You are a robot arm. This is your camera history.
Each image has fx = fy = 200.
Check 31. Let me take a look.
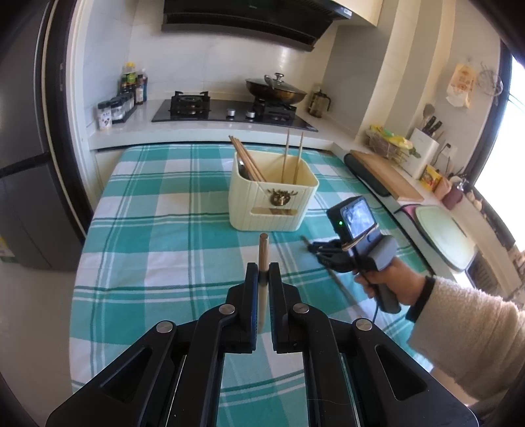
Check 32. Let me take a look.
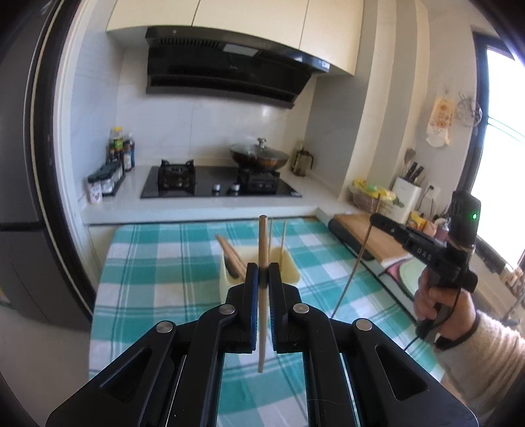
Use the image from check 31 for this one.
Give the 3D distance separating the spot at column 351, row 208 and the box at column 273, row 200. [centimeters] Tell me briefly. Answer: 14.5 centimetres or so.
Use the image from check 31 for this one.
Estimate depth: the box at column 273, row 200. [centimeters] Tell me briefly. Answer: 37.6 centimetres from the camera.
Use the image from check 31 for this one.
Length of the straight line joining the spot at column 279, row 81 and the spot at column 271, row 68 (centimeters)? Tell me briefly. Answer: The distance is about 28.7 centimetres.
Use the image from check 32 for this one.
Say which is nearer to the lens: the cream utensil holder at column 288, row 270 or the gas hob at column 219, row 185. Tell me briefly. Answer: The cream utensil holder.
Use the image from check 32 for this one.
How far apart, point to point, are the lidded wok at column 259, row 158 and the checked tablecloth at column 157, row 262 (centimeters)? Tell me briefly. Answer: Straight line: 62.5 centimetres.
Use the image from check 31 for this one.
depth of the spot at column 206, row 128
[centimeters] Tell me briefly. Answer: Somewhere near 65.4 centimetres.
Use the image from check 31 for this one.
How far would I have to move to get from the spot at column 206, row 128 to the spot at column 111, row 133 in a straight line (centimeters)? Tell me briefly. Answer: Approximately 36.5 centimetres.
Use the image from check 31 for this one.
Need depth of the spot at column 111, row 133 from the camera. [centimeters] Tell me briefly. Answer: Roughly 53.8 centimetres from the viewpoint.
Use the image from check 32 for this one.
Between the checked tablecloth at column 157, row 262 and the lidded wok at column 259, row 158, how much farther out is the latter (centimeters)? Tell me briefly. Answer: 37.7 centimetres.
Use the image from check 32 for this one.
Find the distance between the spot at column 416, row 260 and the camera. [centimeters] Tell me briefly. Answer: Roughly 63.0 centimetres.
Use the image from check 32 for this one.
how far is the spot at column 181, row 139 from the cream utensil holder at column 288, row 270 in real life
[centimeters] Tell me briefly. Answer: They're about 100.8 centimetres apart.
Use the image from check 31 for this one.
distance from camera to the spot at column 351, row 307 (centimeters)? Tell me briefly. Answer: 33.4 centimetres, roughly.
